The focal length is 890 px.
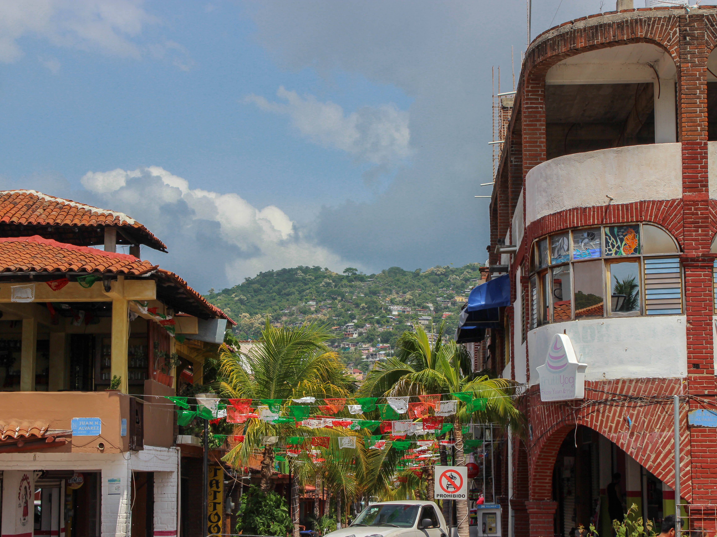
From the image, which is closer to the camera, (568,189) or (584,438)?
(568,189)

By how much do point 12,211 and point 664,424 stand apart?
16.2 m

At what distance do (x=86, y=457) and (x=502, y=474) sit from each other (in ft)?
45.9

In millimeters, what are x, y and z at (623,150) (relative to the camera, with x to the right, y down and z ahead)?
(5187, -2310, 17471)

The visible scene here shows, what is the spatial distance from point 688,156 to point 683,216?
3.87ft

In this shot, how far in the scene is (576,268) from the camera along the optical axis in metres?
17.6

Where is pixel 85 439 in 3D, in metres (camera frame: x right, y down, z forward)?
(-5.53, 3.47, 18.03)

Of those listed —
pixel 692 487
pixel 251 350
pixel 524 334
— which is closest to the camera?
pixel 692 487

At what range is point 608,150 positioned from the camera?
1764 cm

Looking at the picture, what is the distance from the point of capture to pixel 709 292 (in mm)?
16479

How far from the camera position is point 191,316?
24.8 metres

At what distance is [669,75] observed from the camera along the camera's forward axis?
18729 millimetres

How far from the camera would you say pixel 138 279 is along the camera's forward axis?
18737 millimetres

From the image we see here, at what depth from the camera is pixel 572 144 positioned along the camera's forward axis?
2540cm

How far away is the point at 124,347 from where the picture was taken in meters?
18.7

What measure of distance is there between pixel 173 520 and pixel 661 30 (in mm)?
16033

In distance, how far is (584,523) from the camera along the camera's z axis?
24759 mm

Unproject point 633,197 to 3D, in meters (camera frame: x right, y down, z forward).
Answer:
(5.29, -1.37, 17.19)

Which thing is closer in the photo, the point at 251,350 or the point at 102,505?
the point at 102,505

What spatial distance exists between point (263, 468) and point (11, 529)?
639cm

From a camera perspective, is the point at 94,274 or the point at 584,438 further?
the point at 584,438

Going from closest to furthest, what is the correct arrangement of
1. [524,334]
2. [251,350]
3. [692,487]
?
[692,487] → [524,334] → [251,350]

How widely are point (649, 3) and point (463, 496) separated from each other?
1109cm
